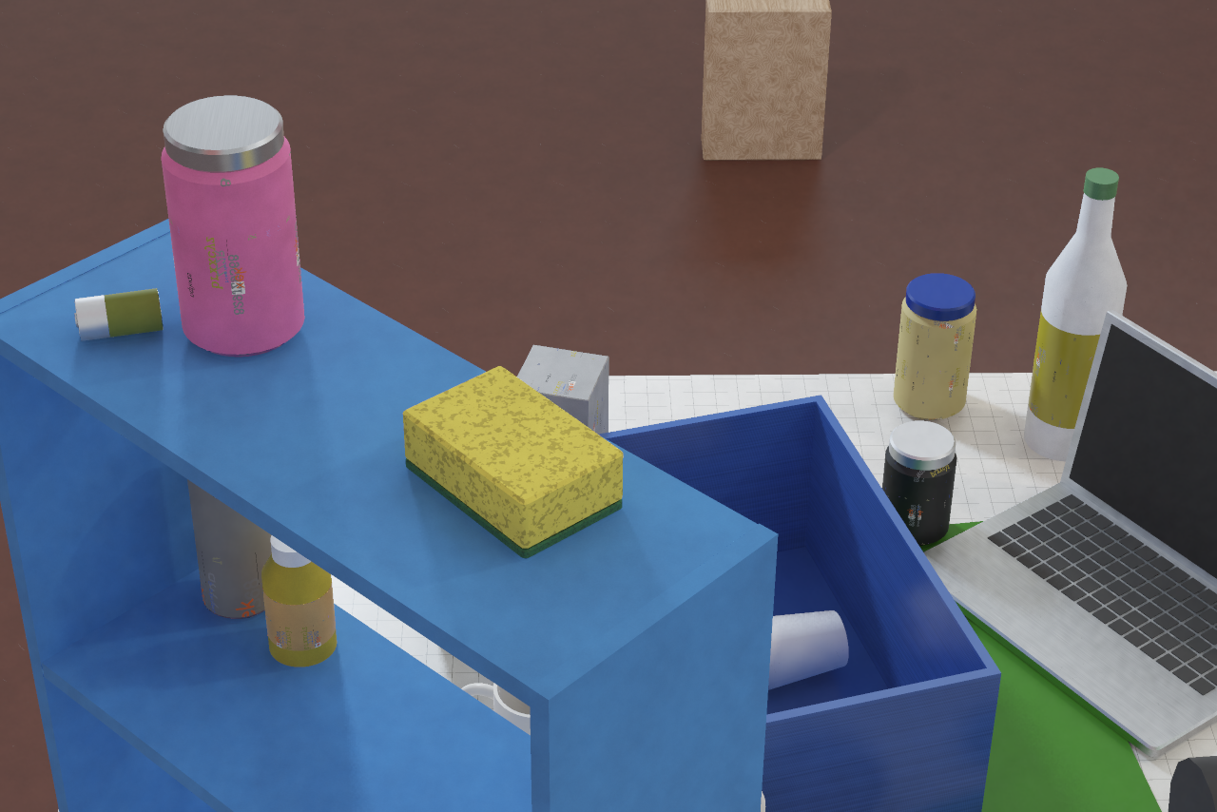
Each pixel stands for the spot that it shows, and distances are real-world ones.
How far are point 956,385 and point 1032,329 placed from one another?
154.5cm

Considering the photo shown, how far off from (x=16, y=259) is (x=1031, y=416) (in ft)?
7.293

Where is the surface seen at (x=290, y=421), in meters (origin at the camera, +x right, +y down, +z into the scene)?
(-0.185, 0.009, 1.340)

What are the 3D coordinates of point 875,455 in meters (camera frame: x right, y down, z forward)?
(0.262, 0.049, 2.266)

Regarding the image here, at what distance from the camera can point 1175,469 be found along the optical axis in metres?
2.093

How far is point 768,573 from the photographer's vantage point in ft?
4.163

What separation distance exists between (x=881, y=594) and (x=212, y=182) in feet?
2.775

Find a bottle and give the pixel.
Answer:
(298, 608)

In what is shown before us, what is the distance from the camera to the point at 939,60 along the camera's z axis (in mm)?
4558

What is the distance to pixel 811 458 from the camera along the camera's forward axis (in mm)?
2083

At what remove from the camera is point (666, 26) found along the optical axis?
4671 millimetres

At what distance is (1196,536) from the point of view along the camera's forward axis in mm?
2091

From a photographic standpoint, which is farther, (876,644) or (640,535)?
(876,644)

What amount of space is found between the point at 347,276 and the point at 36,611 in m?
2.375

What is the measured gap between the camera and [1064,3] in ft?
15.640

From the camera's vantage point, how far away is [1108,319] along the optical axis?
6.951 feet

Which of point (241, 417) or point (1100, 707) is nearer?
point (241, 417)

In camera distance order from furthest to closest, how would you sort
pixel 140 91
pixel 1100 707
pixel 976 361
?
pixel 140 91 > pixel 976 361 > pixel 1100 707
